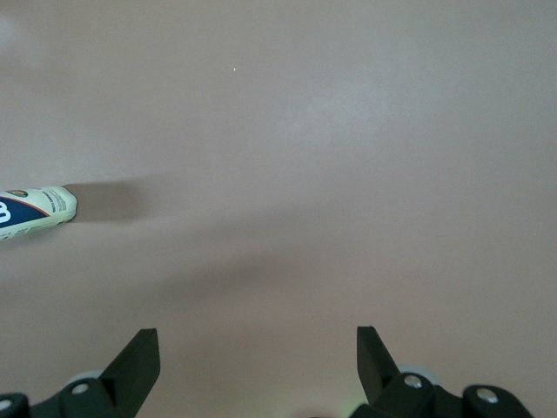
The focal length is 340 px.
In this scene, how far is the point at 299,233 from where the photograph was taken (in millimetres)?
633

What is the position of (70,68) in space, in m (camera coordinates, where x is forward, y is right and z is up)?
(0.605, -0.381, 0.258)

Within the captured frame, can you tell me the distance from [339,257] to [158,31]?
0.521 m

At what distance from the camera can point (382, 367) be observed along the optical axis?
116mm

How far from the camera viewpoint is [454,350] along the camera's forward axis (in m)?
0.654

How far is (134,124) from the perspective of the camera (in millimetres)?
615

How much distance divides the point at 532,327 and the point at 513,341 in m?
0.043

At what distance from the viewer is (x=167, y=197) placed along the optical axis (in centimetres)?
63.3

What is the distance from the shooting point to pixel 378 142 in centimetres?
60.1

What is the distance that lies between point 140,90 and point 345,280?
1.699ft

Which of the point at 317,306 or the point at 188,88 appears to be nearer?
the point at 188,88

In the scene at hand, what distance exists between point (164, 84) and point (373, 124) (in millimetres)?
382

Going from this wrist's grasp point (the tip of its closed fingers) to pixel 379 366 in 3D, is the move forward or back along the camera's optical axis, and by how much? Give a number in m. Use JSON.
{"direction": "back", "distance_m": 0.046}

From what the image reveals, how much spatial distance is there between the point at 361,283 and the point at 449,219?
0.200 metres

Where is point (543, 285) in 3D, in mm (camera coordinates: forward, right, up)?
(626, 493, -140)

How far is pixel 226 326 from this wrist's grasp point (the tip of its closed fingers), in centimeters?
54.1

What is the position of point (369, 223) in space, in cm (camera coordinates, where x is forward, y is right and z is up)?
(62.3, 16.4, -2.4)

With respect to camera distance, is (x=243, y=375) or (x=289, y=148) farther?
(x=243, y=375)

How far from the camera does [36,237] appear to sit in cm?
65.6

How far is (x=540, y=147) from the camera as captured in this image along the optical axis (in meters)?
0.590

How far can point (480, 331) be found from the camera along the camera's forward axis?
2.117 feet

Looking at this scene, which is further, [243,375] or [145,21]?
[243,375]

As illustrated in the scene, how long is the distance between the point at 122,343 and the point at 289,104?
0.578 m

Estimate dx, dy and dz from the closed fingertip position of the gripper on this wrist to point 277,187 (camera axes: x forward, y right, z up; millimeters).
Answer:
(458, 4, 102)

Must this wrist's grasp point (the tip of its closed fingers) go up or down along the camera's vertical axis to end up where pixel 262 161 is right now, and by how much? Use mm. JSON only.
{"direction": "up", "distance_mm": 149}
